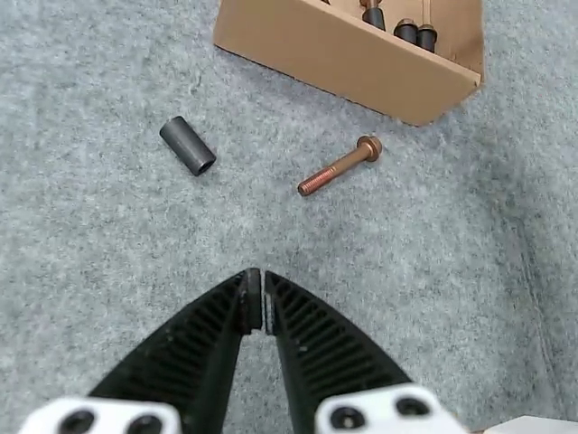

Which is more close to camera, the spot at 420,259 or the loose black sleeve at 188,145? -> loose black sleeve at 188,145
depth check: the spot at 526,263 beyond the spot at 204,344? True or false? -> True
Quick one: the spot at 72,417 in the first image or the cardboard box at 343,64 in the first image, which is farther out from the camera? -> cardboard box at 343,64 in the first image
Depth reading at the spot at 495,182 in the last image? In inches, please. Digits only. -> 13.3
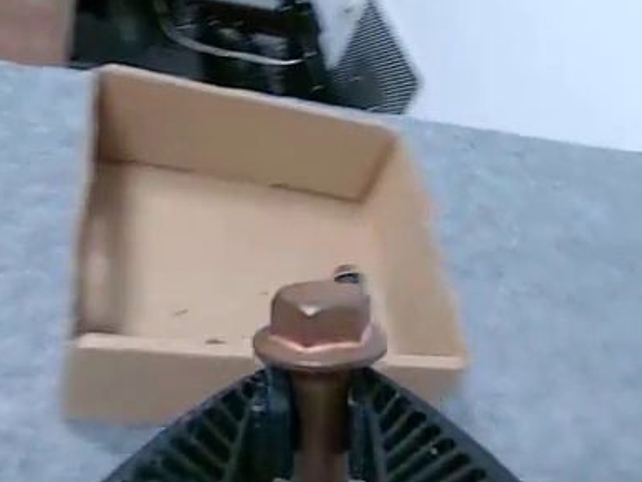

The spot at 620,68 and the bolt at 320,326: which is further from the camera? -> spot at 620,68
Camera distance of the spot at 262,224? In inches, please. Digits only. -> 19.6
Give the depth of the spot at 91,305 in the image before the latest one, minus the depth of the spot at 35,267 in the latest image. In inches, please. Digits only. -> -8.7
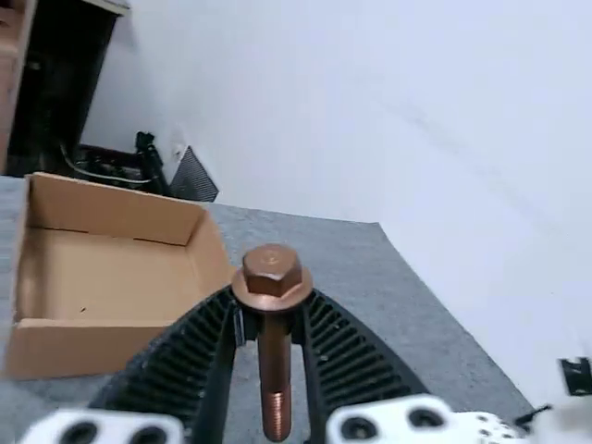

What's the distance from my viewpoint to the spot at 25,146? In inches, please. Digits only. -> 62.4
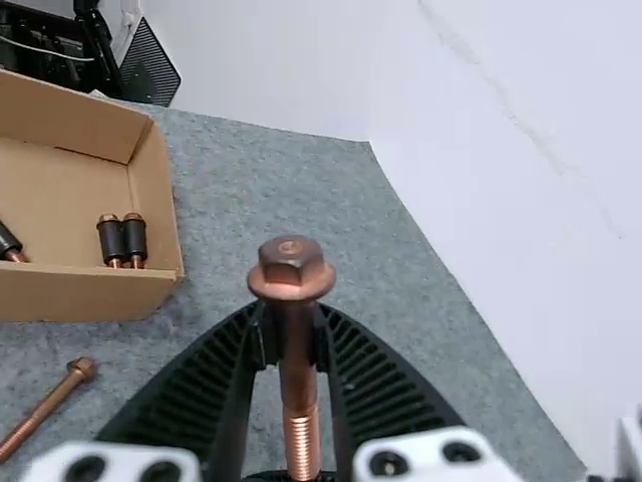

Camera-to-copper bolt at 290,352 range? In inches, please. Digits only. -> 4.9
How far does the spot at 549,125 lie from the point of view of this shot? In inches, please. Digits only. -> 21.6
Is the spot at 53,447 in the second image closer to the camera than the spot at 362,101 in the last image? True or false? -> True
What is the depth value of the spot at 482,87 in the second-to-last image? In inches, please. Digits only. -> 25.9
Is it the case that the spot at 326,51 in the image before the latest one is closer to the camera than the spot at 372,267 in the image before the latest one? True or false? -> False
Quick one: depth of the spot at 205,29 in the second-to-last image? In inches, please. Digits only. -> 50.6
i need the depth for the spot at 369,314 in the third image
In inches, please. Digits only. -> 23.7
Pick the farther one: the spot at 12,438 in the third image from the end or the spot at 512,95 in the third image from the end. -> spot at 512,95 in the third image from the end
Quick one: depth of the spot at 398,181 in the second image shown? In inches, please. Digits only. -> 19.3
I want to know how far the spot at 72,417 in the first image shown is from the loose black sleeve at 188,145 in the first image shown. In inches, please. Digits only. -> 7.4
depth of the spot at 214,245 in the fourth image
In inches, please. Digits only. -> 18.2
